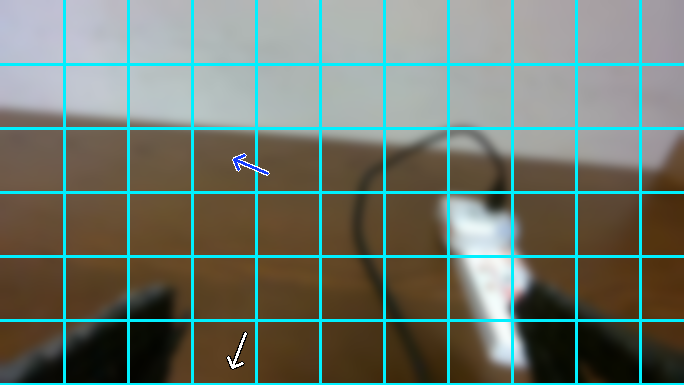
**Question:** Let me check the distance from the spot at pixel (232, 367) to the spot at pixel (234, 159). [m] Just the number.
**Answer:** 0.331

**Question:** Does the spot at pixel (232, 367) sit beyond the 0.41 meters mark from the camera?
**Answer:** no

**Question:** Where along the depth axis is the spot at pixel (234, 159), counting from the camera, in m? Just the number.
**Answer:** 0.517

